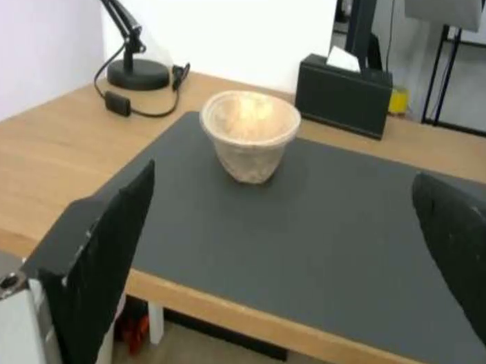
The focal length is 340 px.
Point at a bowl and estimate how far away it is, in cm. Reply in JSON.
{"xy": [250, 125], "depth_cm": 57.7}
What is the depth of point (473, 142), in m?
0.796
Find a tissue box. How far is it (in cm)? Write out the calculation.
Location: (338, 98)
Endpoints: (298, 84), (388, 107)
Size in pixels = √((388 − 298)² + (107 − 84)²) = 93 px
Real size ≈ 19.4 cm
Depth = focal length × real size / size in pixels = 340 × 19.4 / 93 = 70.9 cm
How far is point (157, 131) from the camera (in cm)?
61.3
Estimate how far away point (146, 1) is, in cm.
96.0
